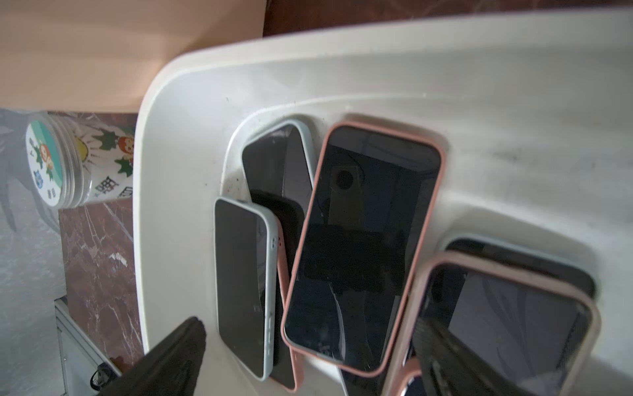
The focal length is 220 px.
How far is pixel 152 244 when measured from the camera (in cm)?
17.4

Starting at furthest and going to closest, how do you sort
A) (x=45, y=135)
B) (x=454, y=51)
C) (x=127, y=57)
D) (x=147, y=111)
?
(x=45, y=135) → (x=147, y=111) → (x=127, y=57) → (x=454, y=51)

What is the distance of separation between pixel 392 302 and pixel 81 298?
0.613 m

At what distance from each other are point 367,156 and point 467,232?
7.8 centimetres

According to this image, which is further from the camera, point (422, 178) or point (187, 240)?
point (187, 240)

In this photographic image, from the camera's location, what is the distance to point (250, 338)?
19.8 cm

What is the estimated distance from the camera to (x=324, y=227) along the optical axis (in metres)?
0.147

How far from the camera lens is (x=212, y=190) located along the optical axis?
20.3 cm

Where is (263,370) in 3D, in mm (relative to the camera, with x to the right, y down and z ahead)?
(-40, 139, 194)

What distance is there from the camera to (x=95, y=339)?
0.451 meters

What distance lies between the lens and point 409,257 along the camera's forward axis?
14.1cm

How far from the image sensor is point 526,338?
0.112m

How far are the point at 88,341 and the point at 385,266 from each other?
65.5 centimetres

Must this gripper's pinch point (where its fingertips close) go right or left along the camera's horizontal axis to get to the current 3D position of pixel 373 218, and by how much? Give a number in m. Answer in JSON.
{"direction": "right", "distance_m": 0.040}

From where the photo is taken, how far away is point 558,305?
107 mm

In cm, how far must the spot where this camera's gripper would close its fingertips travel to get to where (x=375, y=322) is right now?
7.3

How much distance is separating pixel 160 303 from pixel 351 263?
0.166m

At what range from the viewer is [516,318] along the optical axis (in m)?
0.113

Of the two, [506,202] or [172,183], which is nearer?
[506,202]

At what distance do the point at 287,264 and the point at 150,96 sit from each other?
0.141m

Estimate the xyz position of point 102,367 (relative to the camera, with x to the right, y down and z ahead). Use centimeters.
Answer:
(-40.6, 30.6, 43.3)

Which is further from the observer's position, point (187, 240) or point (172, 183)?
point (187, 240)

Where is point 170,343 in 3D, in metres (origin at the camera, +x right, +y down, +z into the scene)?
(-0.047, 0.045, 0.075)

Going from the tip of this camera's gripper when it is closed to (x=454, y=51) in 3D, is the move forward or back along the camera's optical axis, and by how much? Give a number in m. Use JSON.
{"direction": "back", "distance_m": 0.027}

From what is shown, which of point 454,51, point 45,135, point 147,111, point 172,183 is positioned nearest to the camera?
point 454,51

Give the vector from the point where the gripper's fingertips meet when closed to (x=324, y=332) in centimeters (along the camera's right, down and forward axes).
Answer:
(1.0, 3.6, 6.0)

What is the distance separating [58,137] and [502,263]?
0.342 metres
